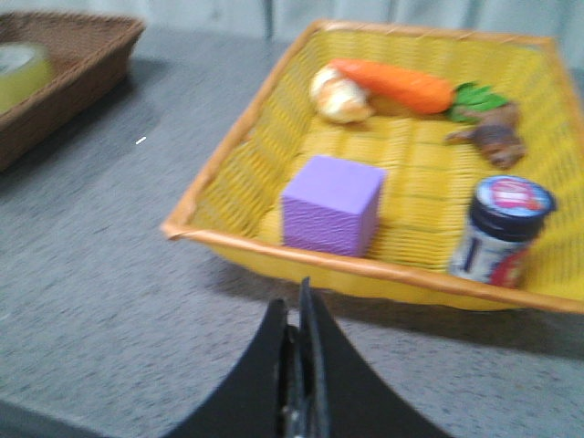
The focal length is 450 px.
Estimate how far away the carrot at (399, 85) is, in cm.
48.9
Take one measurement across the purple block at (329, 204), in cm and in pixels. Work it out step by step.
Real size ≈ 7.4 cm
Endpoints: (282, 197), (377, 212)
Size in the image = sqrt((377 - 282)^2 + (212 - 197)^2) = 96 px
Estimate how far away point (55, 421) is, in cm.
27.2
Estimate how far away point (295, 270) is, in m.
0.302
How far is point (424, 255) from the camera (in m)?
0.357
